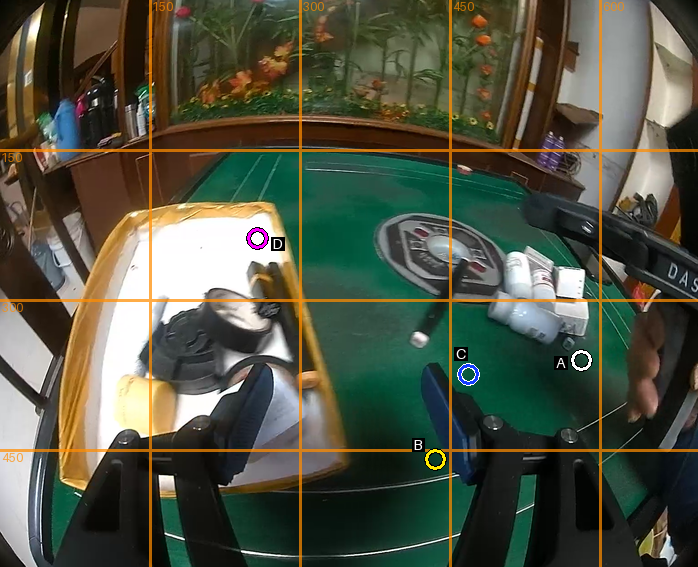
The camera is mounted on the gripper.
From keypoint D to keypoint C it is ten inches.
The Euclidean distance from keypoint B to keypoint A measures nine inches.
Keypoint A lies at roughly nine inches from the camera.
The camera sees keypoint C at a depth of eight inches.
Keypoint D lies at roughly eleven inches from the camera.
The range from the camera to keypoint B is six inches.
